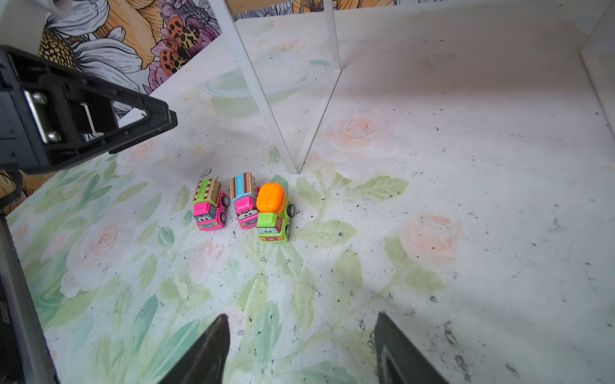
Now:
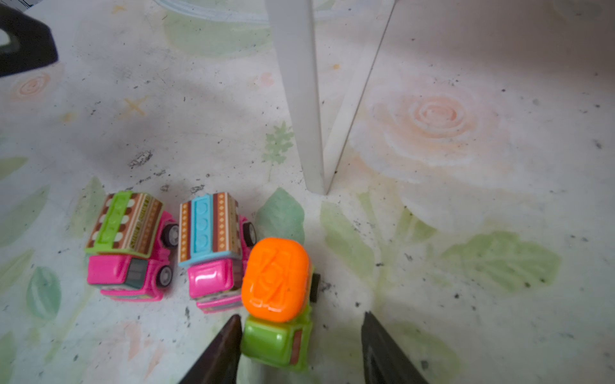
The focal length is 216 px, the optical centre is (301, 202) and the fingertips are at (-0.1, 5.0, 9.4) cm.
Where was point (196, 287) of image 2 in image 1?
[238, 208]
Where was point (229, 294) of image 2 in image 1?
[252, 212]
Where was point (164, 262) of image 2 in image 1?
[222, 211]
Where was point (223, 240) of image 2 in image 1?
[248, 188]
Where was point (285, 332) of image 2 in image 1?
[273, 214]
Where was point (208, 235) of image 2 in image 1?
[242, 187]
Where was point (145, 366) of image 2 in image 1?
[216, 255]
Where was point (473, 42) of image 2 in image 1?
[383, 86]
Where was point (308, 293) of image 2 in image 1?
[284, 203]
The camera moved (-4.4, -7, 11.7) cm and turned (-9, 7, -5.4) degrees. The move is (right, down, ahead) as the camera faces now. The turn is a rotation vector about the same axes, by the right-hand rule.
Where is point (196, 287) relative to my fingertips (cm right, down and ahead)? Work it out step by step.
Match in image 1: (238, 208)
Lens distortion: small
Corrected for the turn = (238, 208) rotated by (9, -7, 5.4) degrees = (209, 166)
Disparity in y = 166 − 287 = -121 px
Pixels from centre = 166 − 202 = -36 px
Depth = (focal length × move down − pixels from centre × move ahead) ÷ disparity = (216 × (-7) − (-36) × 11.7) ÷ (-121) = (-1512 − (-421.2)) ÷ (-121) = -1090.8 ÷ (-121) = 9.0 cm
Right of the camera ≈ -4.4 cm
Down from the camera ≈ 3.3 cm
From the fingertips = (right, down, depth) − fingertips = (-4.4, 3.3, 9.0) − (-0.1, 5.0, 9.4) = (-4.3, -1.7, -0.4) cm
Between the fingers? maybe
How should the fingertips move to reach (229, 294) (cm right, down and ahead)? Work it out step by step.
Match in image 1: (252, 212)
Lens distortion: small
Corrected for the turn = (252, 212) rotated by (9, -7, 5.4) degrees = (224, 172)
Disparity in y = 172 − 294 = -122 px
Pixels from centre = 172 − 202 = -30 px
Depth = (focal length × move down − pixels from centre × move ahead) ÷ disparity = (216 × (-7) − (-30) × 11.7) ÷ (-122) = (-1512 − (-351)) ÷ (-122) = -1161 ÷ (-122) = 9.5 cm
Right of the camera ≈ -3.2 cm
Down from the camera ≈ 3.8 cm
From the fingertips = (right, down, depth) − fingertips = (-3.2, 3.8, 9.5) − (-0.1, 5.0, 9.4) = (-3.1, -1.2, 0.1) cm
Between the fingers? maybe
